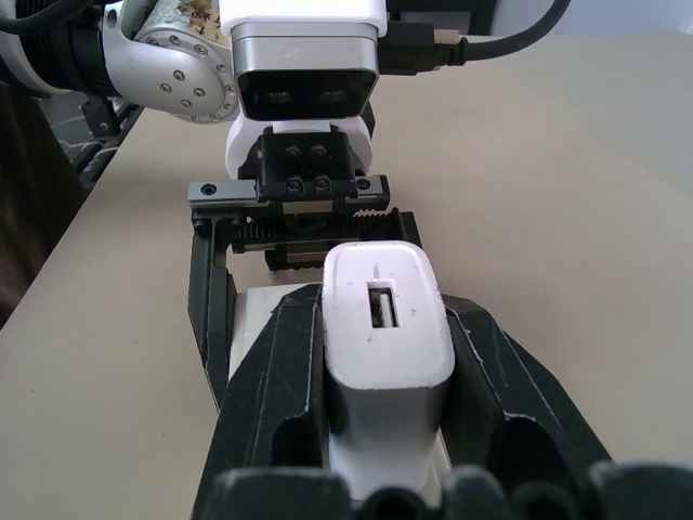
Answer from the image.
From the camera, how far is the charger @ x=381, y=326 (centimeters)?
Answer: approx. 7.9 cm
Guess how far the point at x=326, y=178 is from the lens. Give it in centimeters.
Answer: approx. 16.3 cm
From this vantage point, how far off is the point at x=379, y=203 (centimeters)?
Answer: approx. 17.3 cm
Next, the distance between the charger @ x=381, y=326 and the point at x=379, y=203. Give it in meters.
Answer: approx. 0.101 m
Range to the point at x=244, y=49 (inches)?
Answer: approx. 4.3 in
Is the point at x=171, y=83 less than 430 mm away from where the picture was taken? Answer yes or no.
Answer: yes
